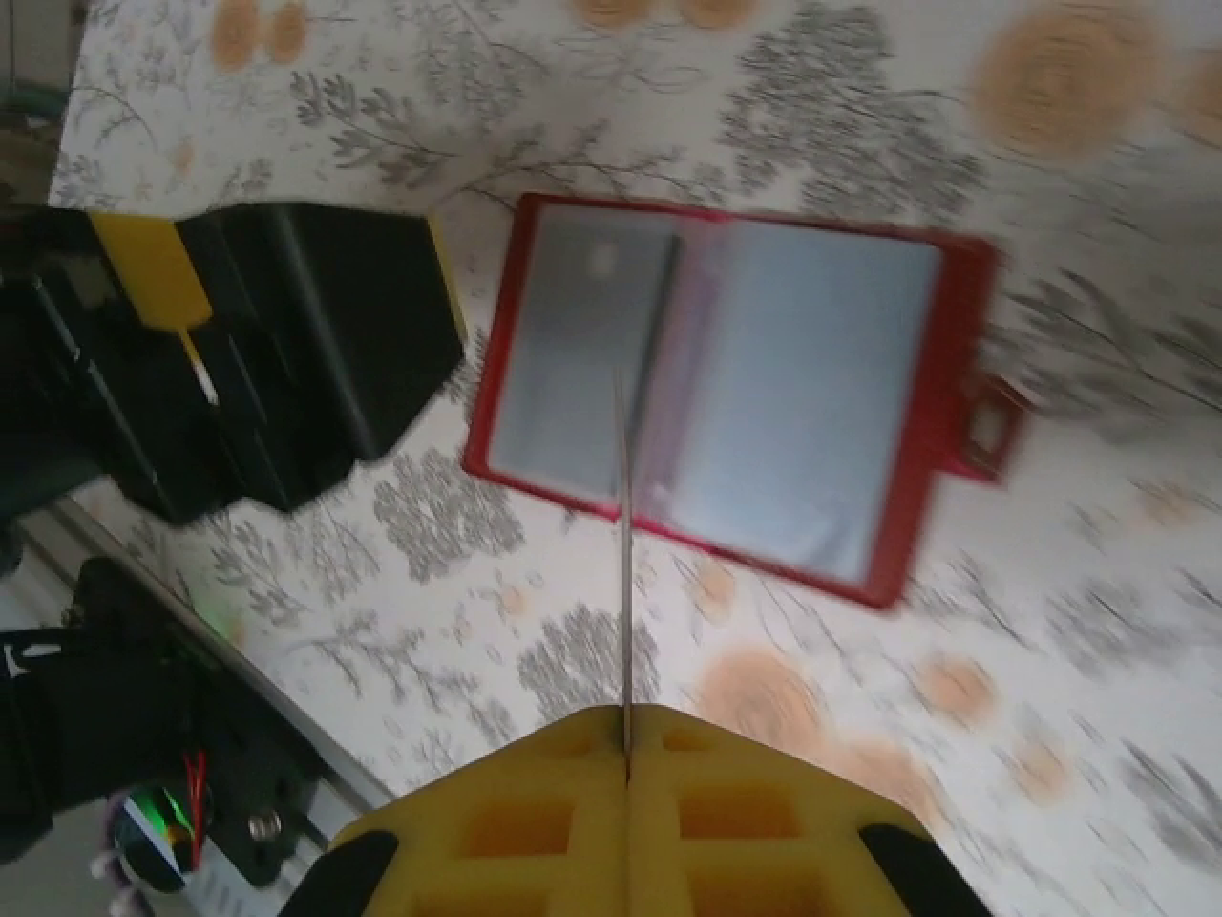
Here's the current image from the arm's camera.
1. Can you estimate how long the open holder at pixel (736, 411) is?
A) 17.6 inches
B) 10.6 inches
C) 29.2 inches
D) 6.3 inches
D)
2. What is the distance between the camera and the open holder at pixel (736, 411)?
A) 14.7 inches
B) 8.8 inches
B)
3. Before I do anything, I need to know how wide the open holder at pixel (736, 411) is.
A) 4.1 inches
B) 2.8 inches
A)
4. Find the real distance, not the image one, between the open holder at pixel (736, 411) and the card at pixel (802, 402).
0.8 inches
